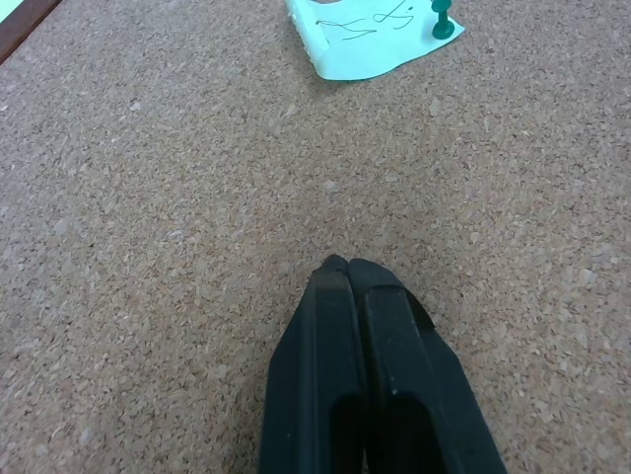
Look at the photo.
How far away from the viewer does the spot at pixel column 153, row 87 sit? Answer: 6.0 inches
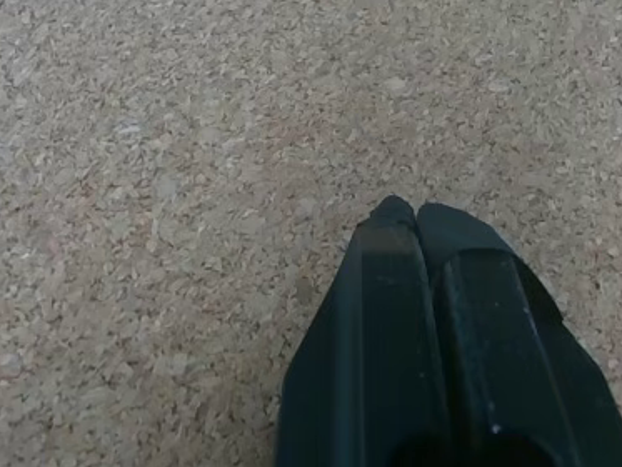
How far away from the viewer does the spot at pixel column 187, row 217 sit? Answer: 4.4 inches
